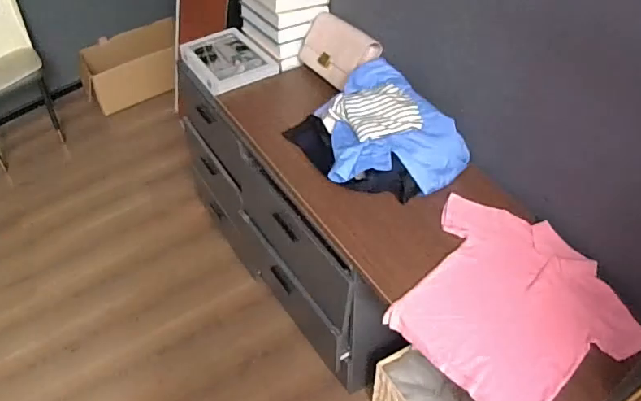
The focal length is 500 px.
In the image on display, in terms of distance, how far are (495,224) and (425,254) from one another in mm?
173

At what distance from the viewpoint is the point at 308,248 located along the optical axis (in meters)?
1.123

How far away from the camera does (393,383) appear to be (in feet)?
3.937

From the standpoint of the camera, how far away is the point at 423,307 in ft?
2.871

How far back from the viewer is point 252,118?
50.47 inches

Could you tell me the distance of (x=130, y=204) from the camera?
1.971 meters

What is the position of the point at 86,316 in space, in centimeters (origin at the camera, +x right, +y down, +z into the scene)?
(-84.5, 40.2, 161.8)

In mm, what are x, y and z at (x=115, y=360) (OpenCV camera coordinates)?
(-693, 526, 1513)

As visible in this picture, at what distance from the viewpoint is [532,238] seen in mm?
965

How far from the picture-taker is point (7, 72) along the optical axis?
6.194 ft

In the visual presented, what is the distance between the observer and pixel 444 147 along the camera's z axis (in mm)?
1064

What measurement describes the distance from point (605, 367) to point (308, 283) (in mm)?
689

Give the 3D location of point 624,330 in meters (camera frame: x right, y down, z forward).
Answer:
(0.560, 0.234, 0.772)

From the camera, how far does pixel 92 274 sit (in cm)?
170.5
